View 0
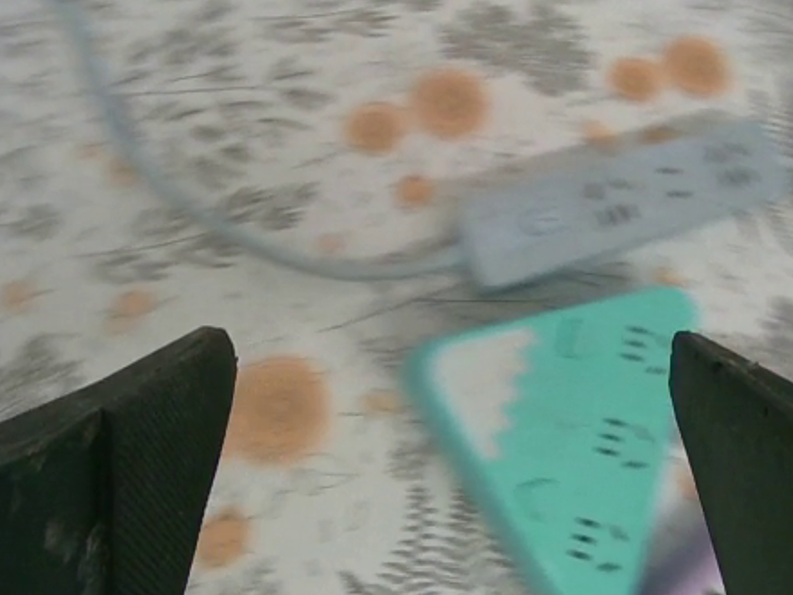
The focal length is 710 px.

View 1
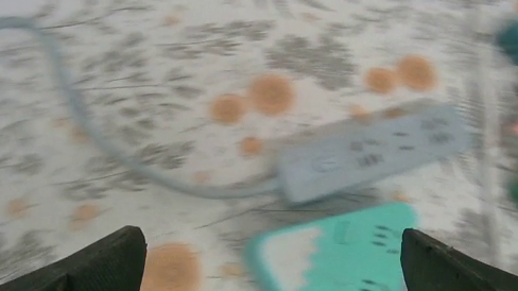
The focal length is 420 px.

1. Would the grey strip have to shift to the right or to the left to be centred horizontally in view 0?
Left.
